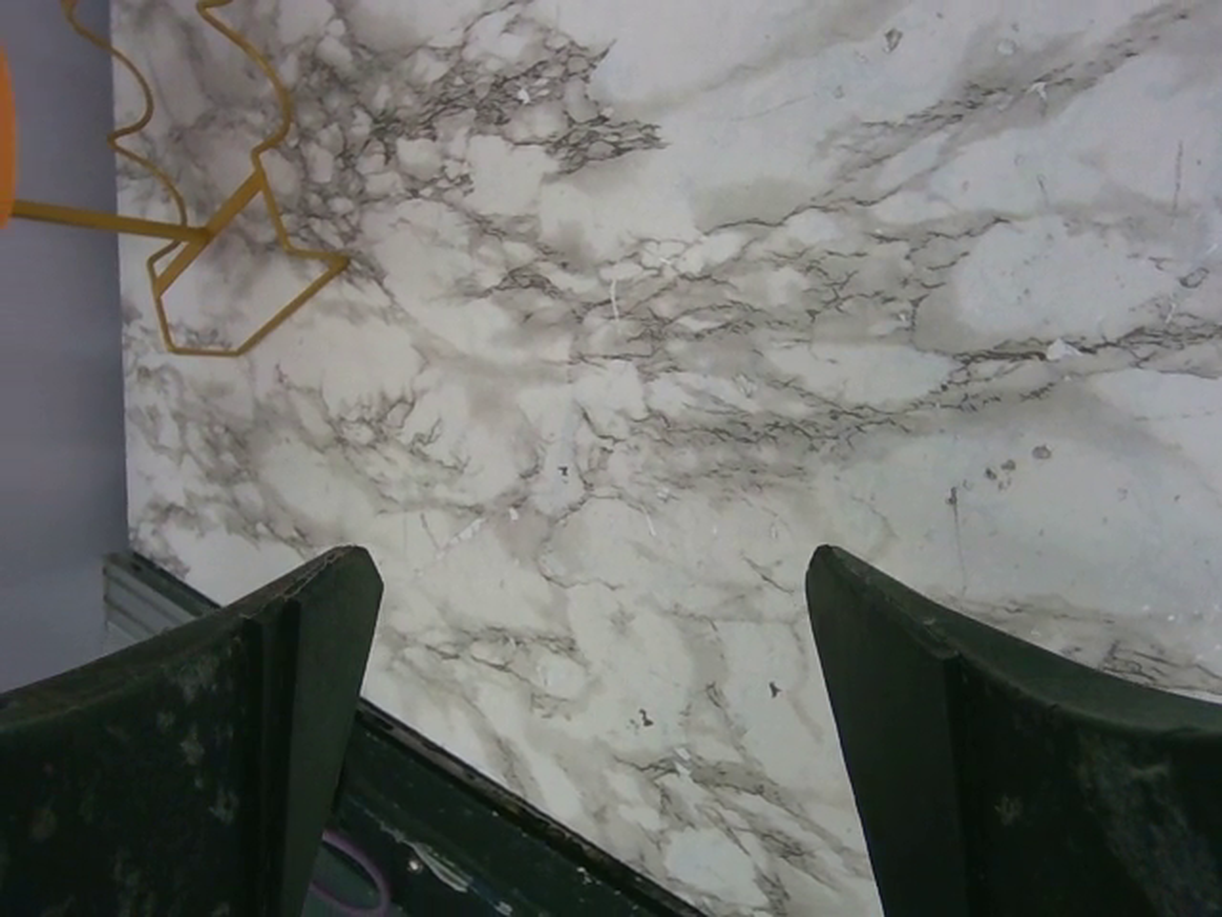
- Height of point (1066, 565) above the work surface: 0.0 cm.
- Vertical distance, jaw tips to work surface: 19.7 cm.
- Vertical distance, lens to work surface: 31.3 cm.
